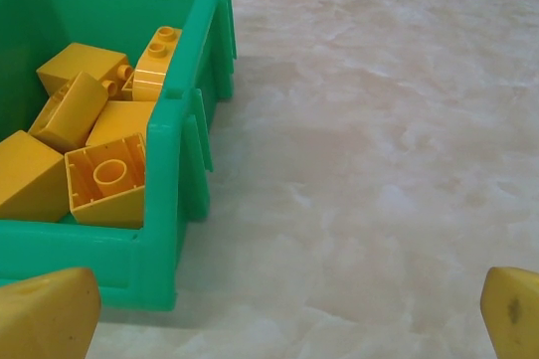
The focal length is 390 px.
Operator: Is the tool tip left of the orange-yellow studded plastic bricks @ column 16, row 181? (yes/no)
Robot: no
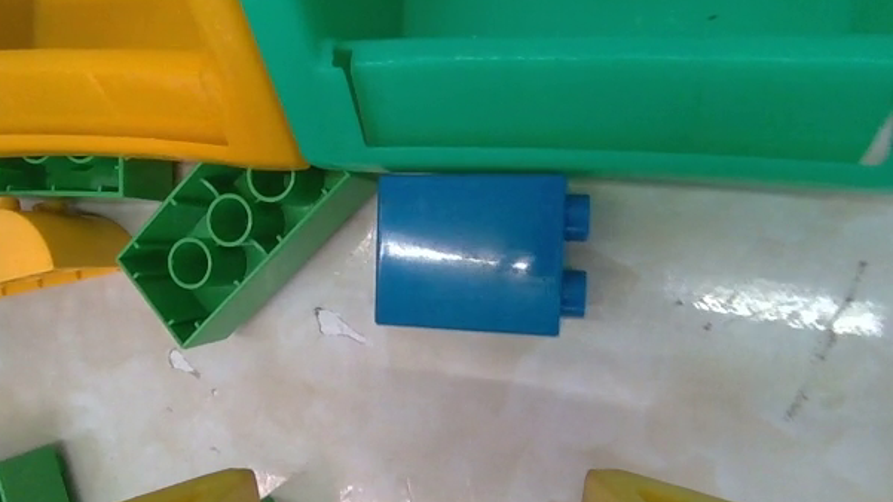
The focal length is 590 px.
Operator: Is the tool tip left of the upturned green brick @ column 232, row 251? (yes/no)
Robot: no
